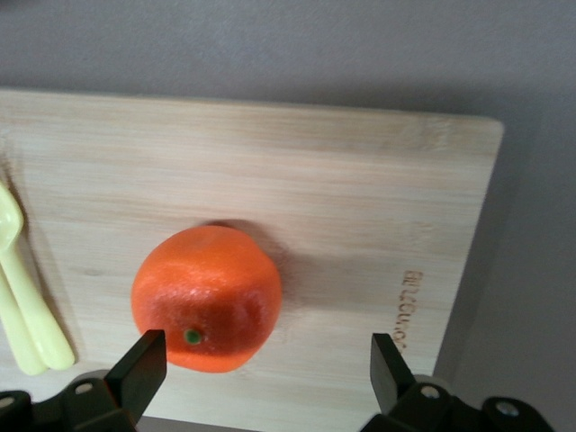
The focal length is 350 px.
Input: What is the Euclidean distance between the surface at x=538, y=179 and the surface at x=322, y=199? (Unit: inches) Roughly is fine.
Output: about 5 in
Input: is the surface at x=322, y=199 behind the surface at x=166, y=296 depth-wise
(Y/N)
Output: Y
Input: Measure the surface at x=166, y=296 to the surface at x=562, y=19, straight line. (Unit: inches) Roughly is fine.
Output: about 8 in
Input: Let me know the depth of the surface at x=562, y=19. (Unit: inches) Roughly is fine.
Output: about 6 in
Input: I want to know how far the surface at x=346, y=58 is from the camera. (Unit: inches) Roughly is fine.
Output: about 7 in
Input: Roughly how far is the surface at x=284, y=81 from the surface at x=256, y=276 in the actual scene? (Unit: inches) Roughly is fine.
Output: about 4 in
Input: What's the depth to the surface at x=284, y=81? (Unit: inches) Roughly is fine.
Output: about 7 in
